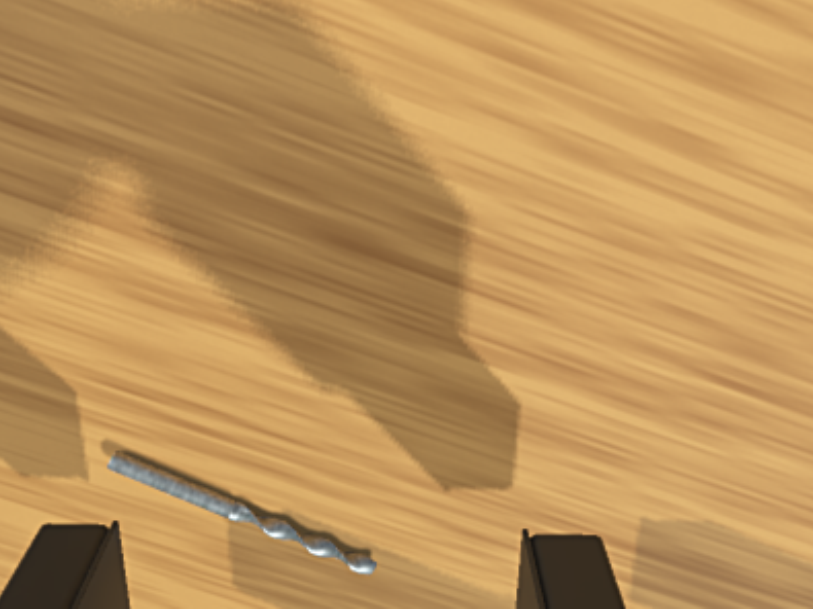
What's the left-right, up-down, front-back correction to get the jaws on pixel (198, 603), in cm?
2.4 centimetres to the left, then 2.3 centimetres down, then 1.6 centimetres forward
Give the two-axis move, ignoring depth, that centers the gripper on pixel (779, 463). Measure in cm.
7.2 centimetres to the right, then 0.9 centimetres up
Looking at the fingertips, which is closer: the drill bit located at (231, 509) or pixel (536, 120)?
the drill bit located at (231, 509)
